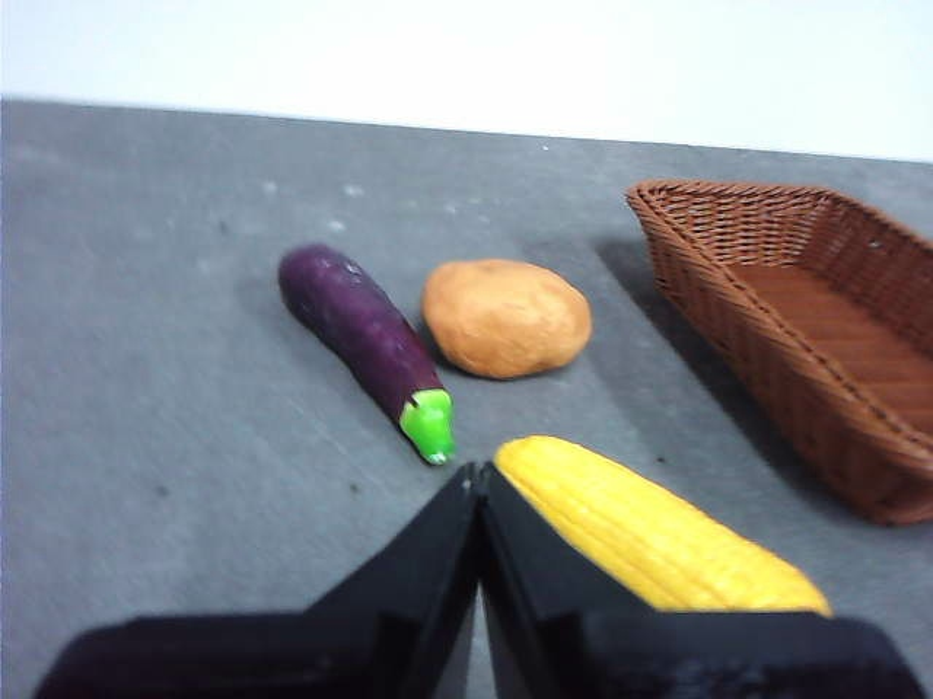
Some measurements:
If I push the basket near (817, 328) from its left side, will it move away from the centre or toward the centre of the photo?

away from the centre

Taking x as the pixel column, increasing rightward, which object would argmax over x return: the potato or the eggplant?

the potato

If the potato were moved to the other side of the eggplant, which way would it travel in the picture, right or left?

left

